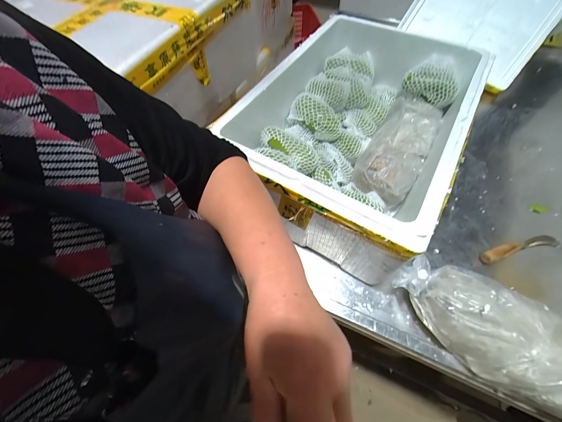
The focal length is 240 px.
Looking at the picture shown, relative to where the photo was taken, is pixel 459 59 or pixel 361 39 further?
pixel 361 39

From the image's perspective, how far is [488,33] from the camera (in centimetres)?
76.6

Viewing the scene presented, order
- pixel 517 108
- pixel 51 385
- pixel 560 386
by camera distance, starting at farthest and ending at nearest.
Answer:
pixel 517 108
pixel 560 386
pixel 51 385

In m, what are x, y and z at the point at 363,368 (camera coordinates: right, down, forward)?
(0.351, 0.668, 1.035)

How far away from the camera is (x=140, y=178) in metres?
0.18

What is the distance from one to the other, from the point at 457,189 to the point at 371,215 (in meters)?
0.40

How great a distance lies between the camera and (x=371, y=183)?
48.4 cm

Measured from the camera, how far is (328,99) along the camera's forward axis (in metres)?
0.59

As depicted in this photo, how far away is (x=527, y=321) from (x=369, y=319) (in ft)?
0.72

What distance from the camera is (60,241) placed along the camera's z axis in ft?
0.45

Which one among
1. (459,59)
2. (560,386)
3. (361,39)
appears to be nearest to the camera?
(560,386)

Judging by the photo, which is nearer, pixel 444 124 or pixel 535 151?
pixel 444 124

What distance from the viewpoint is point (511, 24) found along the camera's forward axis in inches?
30.71

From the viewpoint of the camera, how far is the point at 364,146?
57.0 centimetres

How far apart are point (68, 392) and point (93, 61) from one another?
0.22 metres

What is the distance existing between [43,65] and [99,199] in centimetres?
8.6

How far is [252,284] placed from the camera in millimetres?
204

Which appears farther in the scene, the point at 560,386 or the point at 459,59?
the point at 459,59

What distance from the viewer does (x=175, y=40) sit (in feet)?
1.47

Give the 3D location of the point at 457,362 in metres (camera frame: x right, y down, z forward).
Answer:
(0.285, 0.244, 0.392)

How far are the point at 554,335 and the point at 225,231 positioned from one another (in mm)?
494

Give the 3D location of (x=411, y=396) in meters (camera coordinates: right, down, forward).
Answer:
(0.530, 0.749, 0.984)

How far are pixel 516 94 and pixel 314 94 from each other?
676mm
